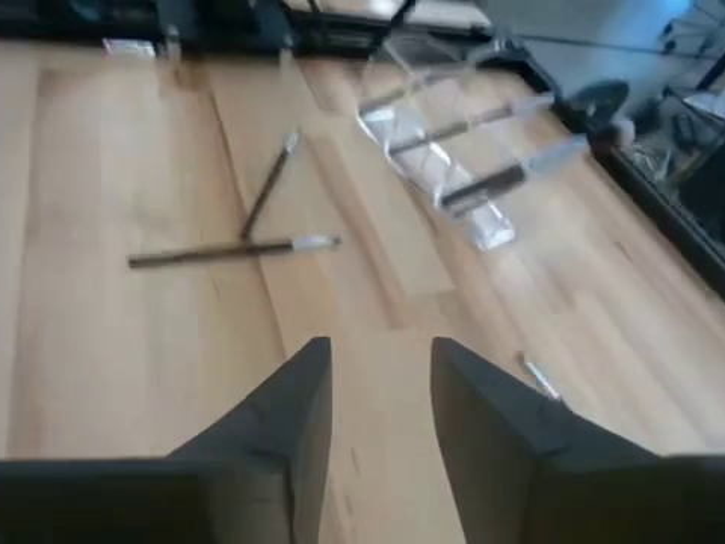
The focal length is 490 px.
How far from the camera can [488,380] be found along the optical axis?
0.275 feet

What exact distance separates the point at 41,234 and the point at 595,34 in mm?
4012

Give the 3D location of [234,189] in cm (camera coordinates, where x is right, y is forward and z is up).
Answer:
(-9.5, 35.9, 6.1)

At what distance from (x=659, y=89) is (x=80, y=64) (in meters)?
3.411

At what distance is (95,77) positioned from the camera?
396 millimetres

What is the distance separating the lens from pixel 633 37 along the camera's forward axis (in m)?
3.624

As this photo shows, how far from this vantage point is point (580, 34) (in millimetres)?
3395

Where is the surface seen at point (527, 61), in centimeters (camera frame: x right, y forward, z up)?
(20.4, 61.7, 26.1)

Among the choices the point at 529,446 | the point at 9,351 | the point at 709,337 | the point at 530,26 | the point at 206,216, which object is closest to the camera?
the point at 529,446

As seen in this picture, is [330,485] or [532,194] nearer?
[330,485]

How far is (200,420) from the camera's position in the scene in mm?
247

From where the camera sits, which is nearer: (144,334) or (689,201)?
(144,334)

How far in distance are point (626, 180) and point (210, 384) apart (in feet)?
1.482

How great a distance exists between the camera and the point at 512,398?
77mm

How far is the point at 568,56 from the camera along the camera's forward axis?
10.176 feet

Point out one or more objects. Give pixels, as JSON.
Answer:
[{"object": "holder", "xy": [456, 138]}]

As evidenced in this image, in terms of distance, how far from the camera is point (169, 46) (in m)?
0.435

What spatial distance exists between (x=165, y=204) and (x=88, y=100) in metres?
0.129
